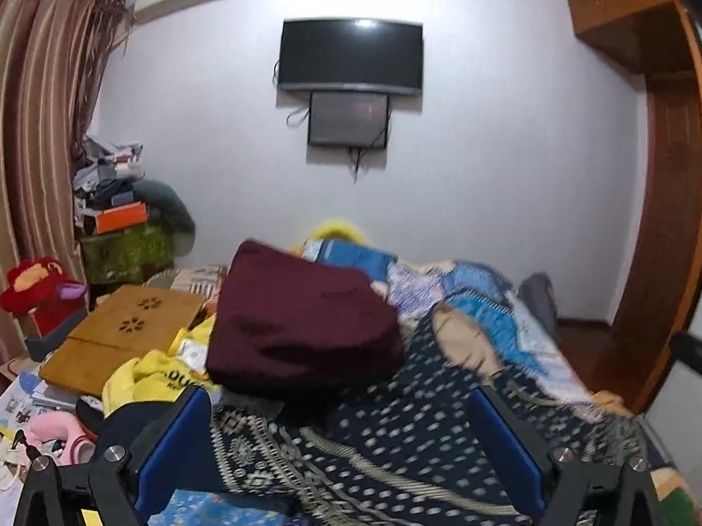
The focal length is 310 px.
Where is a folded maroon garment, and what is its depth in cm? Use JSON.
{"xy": [303, 329], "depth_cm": 40.4}
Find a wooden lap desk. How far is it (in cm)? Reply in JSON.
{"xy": [121, 334], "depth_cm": 64.3}
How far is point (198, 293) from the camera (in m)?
1.04
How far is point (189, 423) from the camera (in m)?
0.09
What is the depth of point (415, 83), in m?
1.23
